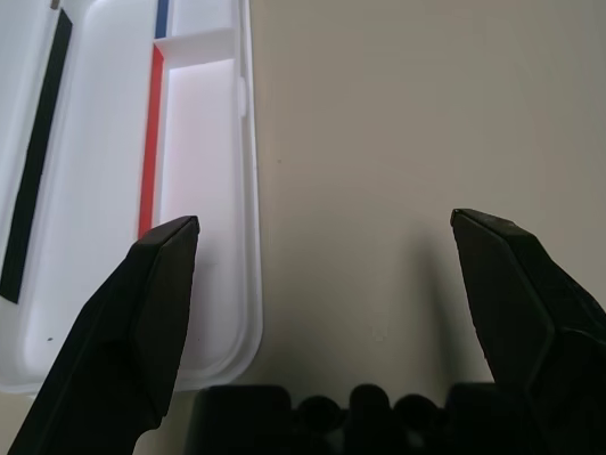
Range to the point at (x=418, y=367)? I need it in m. Around 0.132 metres.
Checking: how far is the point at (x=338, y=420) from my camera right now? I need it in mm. Depth: 63 millimetres.
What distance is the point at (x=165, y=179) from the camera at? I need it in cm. Around 16.5 centimetres.
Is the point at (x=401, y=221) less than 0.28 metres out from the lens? Yes.
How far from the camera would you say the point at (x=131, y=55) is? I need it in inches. Estimated at 7.3 inches.
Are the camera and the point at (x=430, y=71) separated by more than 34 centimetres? No.
